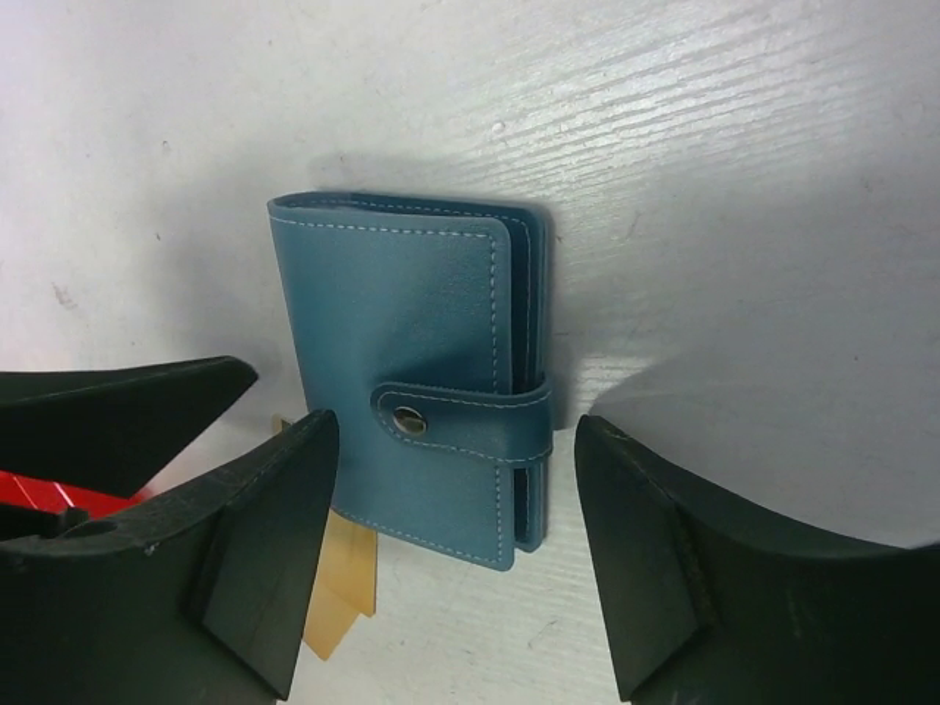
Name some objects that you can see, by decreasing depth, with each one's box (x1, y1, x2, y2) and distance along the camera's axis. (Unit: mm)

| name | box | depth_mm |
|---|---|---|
| yellow paper piece | [273, 416, 377, 659] | 253 |
| black plastic part | [0, 357, 257, 498] | 193 |
| blue leather wallet | [269, 192, 552, 570] | 143 |

